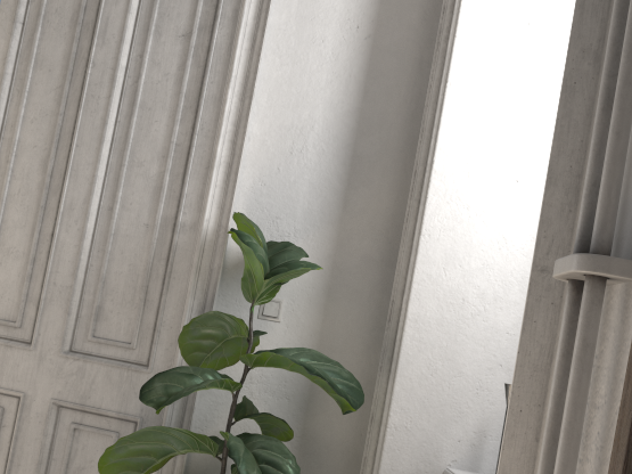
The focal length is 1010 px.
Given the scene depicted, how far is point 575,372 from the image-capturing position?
998 millimetres

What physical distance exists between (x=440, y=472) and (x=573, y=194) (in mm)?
1979

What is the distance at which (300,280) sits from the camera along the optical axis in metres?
3.52

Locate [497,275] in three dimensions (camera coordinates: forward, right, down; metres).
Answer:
(3.16, 0.57, 0.12)

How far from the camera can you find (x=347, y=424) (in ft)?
11.4

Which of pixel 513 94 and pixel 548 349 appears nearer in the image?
pixel 548 349

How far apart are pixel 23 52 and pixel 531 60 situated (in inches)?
76.7

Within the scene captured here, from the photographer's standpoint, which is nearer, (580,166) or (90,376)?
(580,166)

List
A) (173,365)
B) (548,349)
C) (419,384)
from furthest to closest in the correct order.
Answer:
(173,365) > (419,384) > (548,349)

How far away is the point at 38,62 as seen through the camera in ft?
12.9

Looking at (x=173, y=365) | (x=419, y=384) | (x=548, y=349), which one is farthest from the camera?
(x=173, y=365)

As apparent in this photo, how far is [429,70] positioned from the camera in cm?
361

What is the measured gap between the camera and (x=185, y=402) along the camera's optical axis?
136 inches

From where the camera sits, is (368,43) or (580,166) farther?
(368,43)

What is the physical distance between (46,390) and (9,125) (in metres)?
1.02

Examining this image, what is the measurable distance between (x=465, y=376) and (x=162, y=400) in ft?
3.05

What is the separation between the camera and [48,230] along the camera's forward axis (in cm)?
379

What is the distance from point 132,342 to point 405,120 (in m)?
1.24

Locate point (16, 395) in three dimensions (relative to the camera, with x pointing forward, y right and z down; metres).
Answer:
(3.71, -1.08, 0.58)

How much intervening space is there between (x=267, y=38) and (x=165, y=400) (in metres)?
1.37

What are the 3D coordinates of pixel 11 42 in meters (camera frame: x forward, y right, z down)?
(3.97, -1.15, -0.73)

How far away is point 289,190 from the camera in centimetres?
355

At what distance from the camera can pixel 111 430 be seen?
3.55 m
